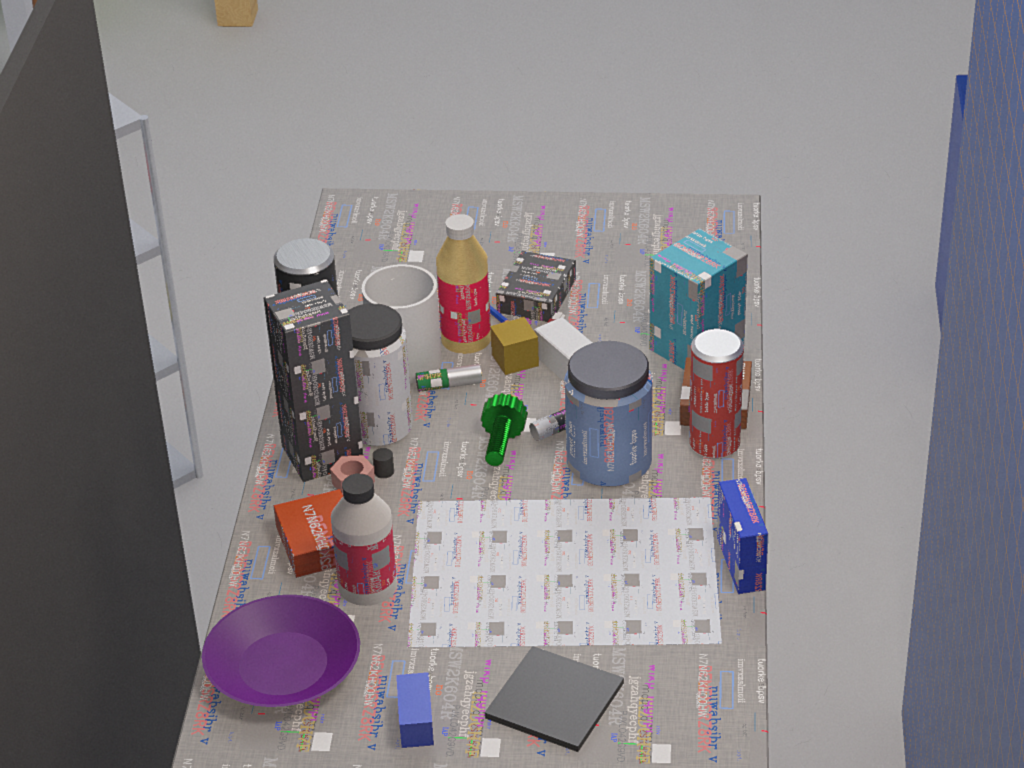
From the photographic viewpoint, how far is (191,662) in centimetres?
325.9

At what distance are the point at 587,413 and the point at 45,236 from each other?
25.81 inches

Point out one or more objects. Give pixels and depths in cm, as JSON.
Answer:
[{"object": "cube", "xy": [514, 346], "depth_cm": 245.8}, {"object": "battery", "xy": [448, 377], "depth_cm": 245.0}]

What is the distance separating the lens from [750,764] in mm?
2021

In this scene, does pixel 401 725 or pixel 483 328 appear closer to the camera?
pixel 401 725

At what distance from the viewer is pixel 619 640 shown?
7.051ft

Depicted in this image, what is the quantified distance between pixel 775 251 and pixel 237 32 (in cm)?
140.1

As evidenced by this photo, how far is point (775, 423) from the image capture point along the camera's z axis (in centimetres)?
381.3

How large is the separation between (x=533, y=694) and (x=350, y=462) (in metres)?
0.38

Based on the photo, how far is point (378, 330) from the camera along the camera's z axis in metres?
2.31

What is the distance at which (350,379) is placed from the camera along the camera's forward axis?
7.527 ft

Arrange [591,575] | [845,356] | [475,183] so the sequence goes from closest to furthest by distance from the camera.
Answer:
1. [591,575]
2. [845,356]
3. [475,183]

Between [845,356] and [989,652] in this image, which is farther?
[845,356]

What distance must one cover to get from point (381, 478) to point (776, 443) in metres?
1.54

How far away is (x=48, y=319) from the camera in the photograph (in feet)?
8.22

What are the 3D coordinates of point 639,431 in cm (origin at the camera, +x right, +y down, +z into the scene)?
(12.9, 4.8, 228.7)

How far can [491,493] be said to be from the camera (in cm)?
232.3

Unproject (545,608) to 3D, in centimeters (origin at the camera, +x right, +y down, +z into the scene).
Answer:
(3.2, 21.6, 218.7)
